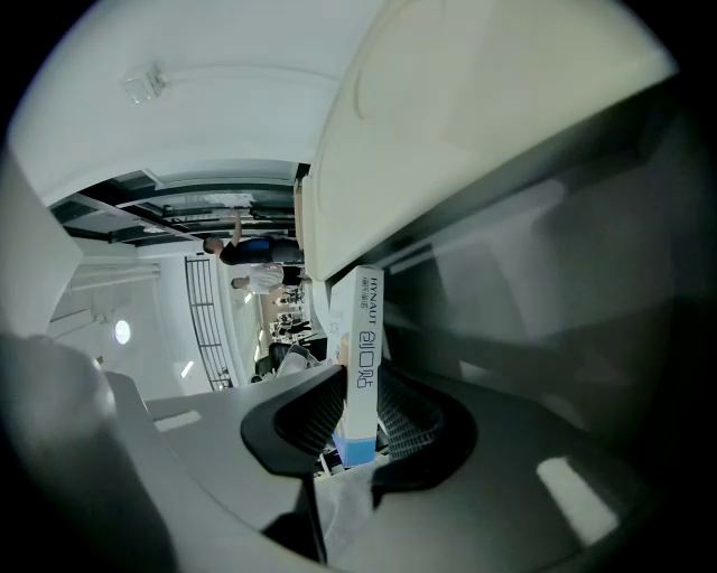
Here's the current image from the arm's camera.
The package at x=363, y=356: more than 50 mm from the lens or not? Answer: yes
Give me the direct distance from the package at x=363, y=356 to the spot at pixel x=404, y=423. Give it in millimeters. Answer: 46 mm
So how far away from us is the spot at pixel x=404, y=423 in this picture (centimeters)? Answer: 7.3 cm
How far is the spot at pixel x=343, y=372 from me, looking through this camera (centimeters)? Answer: 10.0 cm
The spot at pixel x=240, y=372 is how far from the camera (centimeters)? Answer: 400.0 cm
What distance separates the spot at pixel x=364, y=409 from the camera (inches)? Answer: 3.8 in
